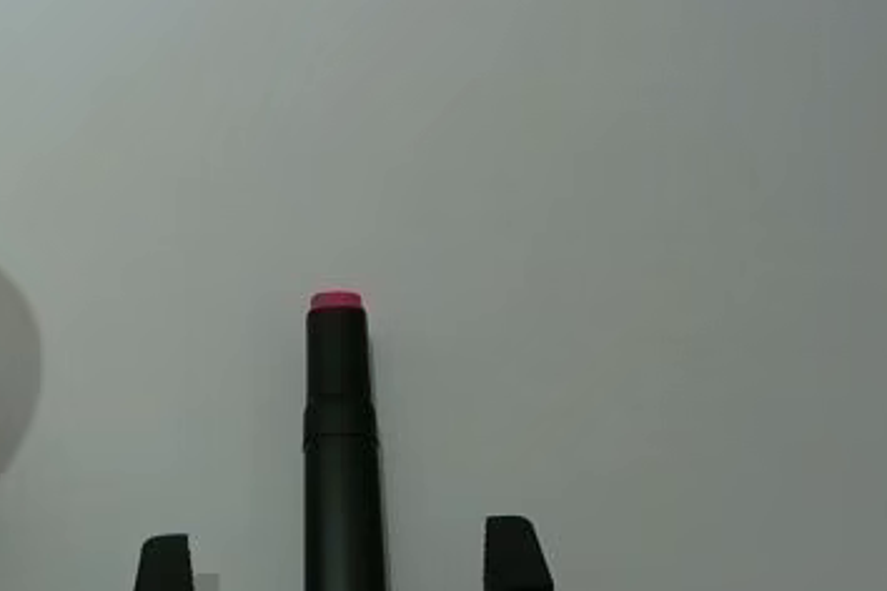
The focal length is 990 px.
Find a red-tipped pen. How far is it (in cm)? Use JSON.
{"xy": [339, 474], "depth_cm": 20.1}
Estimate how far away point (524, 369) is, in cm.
23.8
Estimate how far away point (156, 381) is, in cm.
23.4
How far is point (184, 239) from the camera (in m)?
0.258
